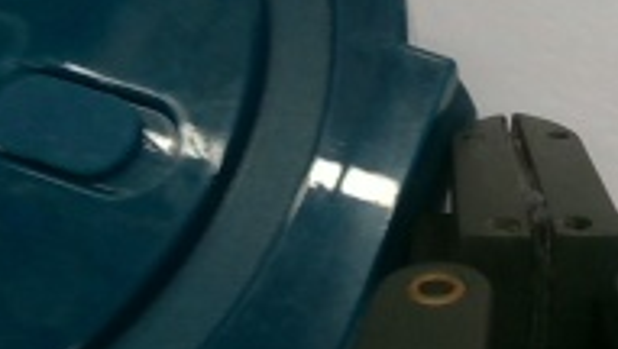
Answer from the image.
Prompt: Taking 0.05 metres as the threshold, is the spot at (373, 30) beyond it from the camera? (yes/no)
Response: Yes.

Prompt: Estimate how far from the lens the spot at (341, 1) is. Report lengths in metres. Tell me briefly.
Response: Somewhere near 0.110 metres.

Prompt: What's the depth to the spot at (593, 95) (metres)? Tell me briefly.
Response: 0.157 metres, roughly.

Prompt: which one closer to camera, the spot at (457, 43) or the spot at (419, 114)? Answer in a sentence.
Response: That would be the spot at (419, 114).

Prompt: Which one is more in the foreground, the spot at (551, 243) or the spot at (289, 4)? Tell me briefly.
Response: The spot at (551, 243), it seems.

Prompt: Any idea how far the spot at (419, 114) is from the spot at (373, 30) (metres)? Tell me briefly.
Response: roughly 0.018 metres

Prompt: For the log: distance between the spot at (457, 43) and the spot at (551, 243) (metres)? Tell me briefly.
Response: Looks like 0.104 metres.

